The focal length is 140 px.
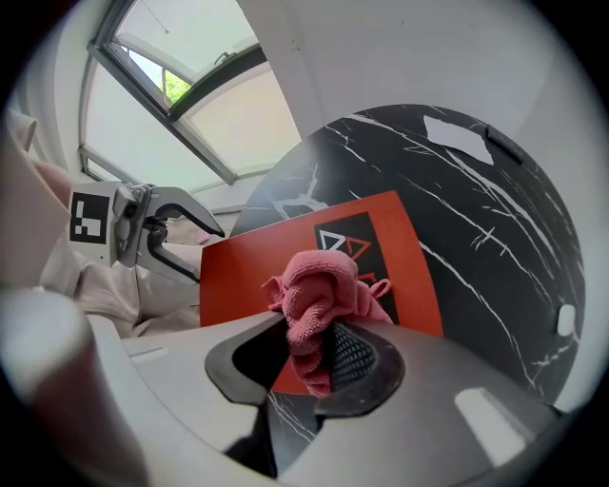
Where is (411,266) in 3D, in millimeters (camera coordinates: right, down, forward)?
(86, 22, 99)

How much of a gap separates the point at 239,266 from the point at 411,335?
6.33 inches

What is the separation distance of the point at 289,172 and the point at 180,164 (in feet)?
5.619

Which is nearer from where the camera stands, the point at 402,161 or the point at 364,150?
the point at 402,161

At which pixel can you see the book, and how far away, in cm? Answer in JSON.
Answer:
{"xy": [250, 270], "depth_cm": 14.6}

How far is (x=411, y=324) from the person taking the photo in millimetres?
85

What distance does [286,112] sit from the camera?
2.289 ft

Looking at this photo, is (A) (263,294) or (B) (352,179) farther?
(B) (352,179)

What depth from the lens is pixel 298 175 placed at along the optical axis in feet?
0.708

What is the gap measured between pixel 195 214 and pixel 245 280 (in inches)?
4.17

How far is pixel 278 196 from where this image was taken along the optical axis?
214 mm

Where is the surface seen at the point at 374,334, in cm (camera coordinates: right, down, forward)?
(3.6, 4.9, 6.2)

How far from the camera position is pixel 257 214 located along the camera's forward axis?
21.5 cm

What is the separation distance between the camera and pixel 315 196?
0.192 metres

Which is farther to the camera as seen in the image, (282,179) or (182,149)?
(182,149)

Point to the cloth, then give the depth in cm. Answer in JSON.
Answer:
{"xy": [319, 291], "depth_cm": 8.7}

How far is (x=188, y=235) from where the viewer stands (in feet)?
4.889

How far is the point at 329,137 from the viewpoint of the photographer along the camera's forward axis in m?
0.228

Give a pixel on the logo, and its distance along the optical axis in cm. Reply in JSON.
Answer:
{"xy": [349, 250], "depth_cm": 12.0}

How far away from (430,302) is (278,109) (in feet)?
3.434
